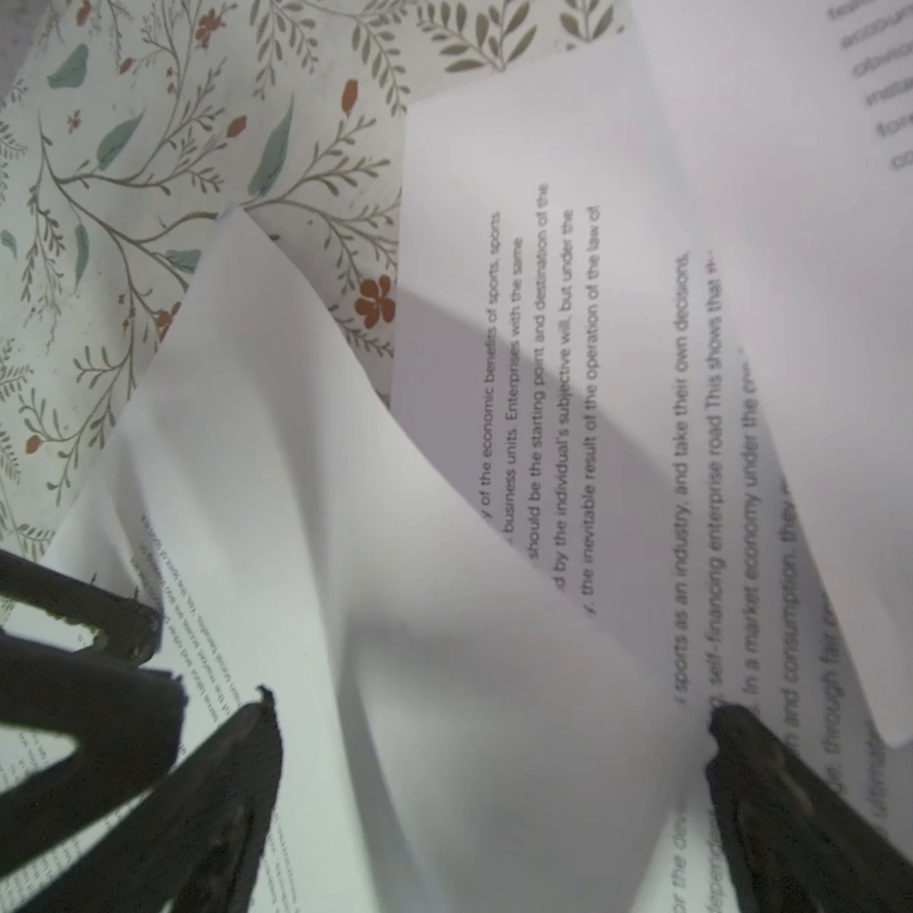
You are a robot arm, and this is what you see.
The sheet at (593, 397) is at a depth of 114 millimetres.
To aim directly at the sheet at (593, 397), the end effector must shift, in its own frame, up.
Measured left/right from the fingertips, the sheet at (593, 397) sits 23 millimetres right.
